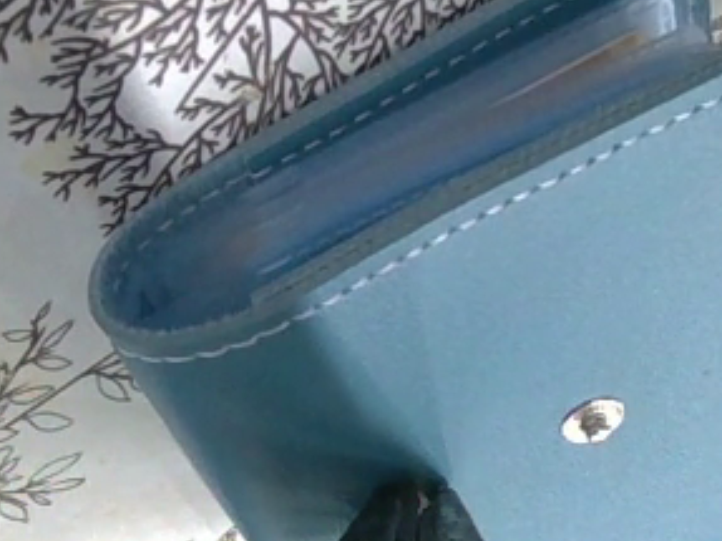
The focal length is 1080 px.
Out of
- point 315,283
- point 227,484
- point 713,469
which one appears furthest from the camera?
point 713,469

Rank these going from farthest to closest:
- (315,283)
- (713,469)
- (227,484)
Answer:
1. (713,469)
2. (227,484)
3. (315,283)

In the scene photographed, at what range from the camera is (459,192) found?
0.107 m

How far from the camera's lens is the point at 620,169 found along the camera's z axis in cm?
11.1

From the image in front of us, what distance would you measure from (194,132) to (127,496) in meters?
0.051

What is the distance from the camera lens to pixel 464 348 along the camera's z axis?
121 millimetres

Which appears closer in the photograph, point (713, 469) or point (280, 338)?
point (280, 338)

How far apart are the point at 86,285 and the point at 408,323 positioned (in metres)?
0.034

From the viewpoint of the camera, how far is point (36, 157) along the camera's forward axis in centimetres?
10.7

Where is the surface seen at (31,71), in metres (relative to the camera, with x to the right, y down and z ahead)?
(-0.030, -0.018, 0.102)

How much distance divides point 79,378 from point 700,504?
3.76 inches

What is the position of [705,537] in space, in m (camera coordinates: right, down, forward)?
(0.056, 0.043, 0.168)

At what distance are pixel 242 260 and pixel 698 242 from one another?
0.171 ft

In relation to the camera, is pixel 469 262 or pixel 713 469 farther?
pixel 713 469

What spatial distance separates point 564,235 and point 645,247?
1.2 cm

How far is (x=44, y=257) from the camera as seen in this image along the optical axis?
113 millimetres

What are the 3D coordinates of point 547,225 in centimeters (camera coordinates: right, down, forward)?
(1.9, -0.4, 11.2)

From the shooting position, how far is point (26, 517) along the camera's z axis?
5.17 inches

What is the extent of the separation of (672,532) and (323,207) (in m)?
0.089

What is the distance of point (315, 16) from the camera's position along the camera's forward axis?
11.2 centimetres

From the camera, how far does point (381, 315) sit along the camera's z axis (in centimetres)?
11.0

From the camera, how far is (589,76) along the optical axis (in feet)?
0.376
